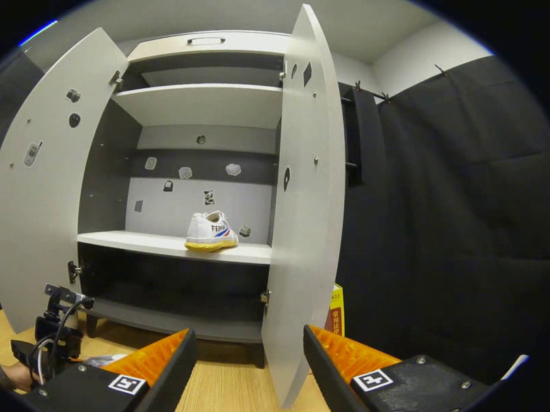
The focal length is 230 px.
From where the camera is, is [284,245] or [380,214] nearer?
[284,245]

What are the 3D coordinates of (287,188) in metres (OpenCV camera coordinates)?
(0.021, -0.032, 0.346)

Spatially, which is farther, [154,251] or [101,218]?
[101,218]

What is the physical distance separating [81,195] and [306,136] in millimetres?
520

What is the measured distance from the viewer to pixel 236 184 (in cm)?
69.7

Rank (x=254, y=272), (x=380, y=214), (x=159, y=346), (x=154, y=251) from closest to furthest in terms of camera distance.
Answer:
1. (x=159, y=346)
2. (x=154, y=251)
3. (x=254, y=272)
4. (x=380, y=214)

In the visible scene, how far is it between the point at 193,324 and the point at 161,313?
0.095m

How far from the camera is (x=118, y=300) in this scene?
41.1cm

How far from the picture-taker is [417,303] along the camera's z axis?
0.702 m

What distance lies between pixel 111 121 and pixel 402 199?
115.3 centimetres

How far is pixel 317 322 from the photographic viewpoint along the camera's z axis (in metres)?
0.170

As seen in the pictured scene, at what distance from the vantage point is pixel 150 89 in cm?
42.9

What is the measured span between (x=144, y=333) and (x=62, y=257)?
344 millimetres

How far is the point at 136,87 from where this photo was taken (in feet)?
1.678

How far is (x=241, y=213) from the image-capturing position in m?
0.693

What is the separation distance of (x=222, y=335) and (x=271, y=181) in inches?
21.17

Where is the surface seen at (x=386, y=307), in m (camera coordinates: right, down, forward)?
(0.535, 0.507, 0.812)

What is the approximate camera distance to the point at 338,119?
188 millimetres

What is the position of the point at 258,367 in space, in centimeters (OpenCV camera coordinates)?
(-2.5, 44.8, 39.8)

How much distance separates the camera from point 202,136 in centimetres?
68.7

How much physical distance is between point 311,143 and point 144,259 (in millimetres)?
657

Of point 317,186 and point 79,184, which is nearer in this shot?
point 317,186

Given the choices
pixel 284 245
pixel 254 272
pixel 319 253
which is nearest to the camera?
pixel 319 253
